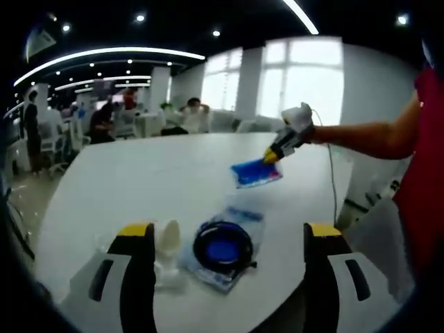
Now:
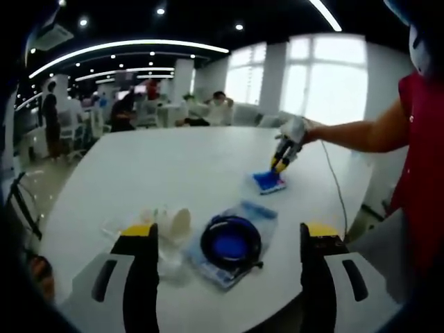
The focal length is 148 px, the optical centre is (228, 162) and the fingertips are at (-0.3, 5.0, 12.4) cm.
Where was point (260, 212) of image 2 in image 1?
[247, 215]
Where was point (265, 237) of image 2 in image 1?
[255, 239]
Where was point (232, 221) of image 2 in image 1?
[221, 226]
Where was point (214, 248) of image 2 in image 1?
[207, 254]
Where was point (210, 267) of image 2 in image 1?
[207, 272]
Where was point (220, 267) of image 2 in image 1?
[217, 271]
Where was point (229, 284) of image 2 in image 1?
[229, 286]
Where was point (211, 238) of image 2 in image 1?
[203, 245]
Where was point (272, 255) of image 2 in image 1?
[264, 255]
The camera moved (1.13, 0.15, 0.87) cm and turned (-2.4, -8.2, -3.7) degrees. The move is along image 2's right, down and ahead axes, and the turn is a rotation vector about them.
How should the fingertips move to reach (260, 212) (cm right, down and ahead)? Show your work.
Match in image 1: (247, 215)
Lens distortion: small
With the camera's turn undone = (247, 215) rotated by (2.4, 8.2, 3.7) degrees = (265, 211)
Parallax in x = 265 - 260 = 5 px, too small to triangulate
Depth by eye: about 32.8 cm
Right of the camera: about 7.7 cm
Down from the camera: about 11.7 cm
Offset = (right, down, depth) - fingertips = (7.7, 11.7, 32.8) - (-0.3, 5.0, 12.4) = (8.0, 6.7, 20.4) cm
Is that point where the fingertips would close? no
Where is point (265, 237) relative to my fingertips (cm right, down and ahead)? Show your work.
Match in image 1: (255, 239)
Lens distortion: too large to triangulate
Depth by eye: about 27.1 cm
Right of the camera: about 7.7 cm
Down from the camera: about 15.5 cm
Offset = (right, down, depth) - fingertips = (7.7, 15.5, 27.1) - (-0.3, 5.0, 12.4) = (8.0, 10.5, 14.7) cm
Is that point where the fingertips would close? no
